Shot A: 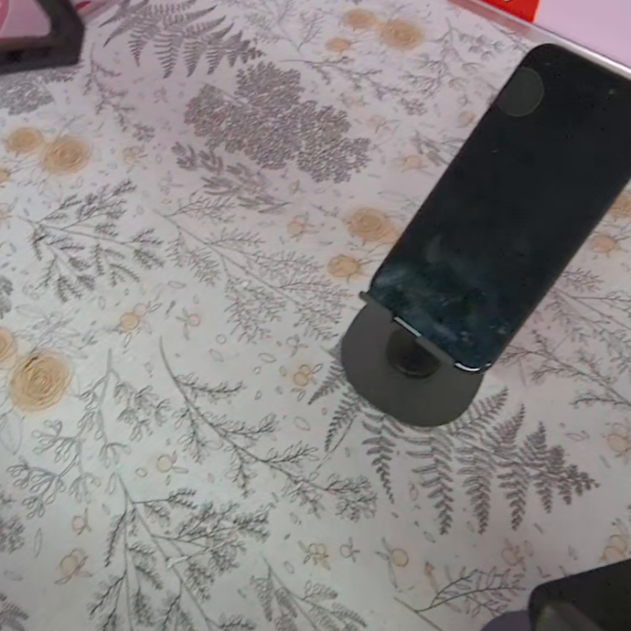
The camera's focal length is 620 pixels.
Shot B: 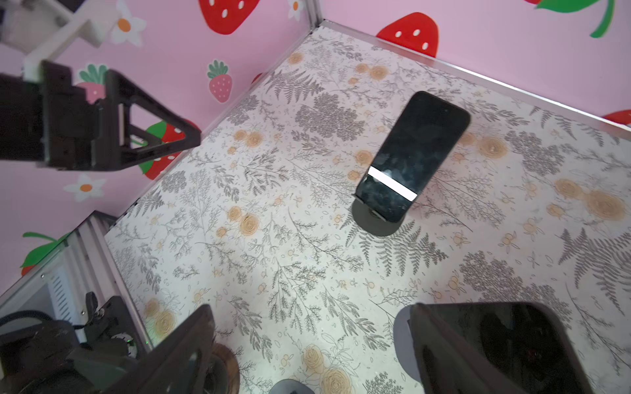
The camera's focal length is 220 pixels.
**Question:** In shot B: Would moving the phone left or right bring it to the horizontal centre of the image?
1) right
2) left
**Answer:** 2)

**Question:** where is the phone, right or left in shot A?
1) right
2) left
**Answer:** 1)

